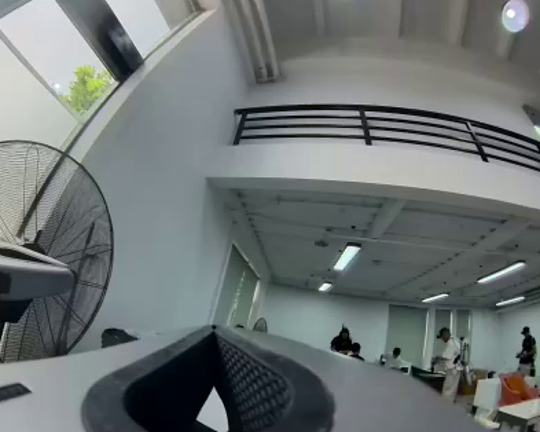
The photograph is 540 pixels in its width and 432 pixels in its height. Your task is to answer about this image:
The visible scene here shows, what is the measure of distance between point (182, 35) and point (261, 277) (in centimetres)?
535.1

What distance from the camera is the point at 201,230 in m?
2.131

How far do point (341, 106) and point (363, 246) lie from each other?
2307mm

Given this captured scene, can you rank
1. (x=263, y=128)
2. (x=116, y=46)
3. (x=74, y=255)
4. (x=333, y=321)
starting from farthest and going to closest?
(x=333, y=321), (x=263, y=128), (x=116, y=46), (x=74, y=255)

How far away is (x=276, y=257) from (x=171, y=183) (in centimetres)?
374.0

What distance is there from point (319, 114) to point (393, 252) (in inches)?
105.67

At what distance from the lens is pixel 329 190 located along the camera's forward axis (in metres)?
2.032

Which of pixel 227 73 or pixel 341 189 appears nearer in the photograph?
pixel 341 189

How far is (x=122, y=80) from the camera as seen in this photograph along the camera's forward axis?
1168mm

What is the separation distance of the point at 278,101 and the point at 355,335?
648.6cm

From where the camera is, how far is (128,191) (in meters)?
1.108

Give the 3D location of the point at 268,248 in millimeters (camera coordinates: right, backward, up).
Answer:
(-19, -4465, -692)

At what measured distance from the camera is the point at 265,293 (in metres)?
6.590

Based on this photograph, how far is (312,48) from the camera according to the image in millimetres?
3280

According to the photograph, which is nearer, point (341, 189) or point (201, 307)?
point (341, 189)

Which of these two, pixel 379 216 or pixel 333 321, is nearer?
pixel 379 216

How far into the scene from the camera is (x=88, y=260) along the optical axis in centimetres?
69.0

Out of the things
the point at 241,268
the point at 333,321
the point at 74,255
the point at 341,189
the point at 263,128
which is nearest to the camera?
the point at 74,255

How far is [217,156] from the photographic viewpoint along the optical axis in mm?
2252

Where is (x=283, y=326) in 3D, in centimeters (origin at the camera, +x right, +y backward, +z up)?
(53.8, -607.8, -342.1)

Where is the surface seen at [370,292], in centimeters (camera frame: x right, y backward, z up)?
(309.4, -601.0, -223.1)

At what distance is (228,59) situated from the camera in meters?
2.482

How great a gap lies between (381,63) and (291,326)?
6746 mm
